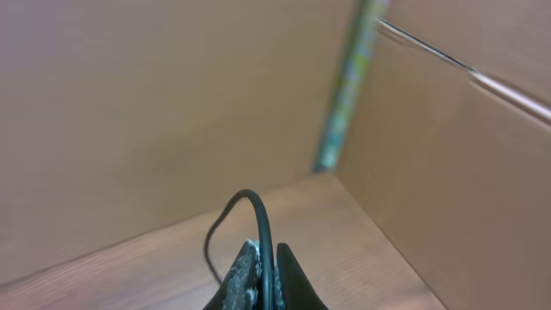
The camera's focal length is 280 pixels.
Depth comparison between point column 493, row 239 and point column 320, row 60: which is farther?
That would be point column 320, row 60.
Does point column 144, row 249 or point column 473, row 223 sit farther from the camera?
The more distant is point column 144, row 249.
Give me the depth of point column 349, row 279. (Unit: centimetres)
It's about 61.4 centimeters away.
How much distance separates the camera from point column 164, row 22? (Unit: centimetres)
It's about 39.7 centimeters away.
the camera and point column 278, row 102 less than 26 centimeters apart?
Nope
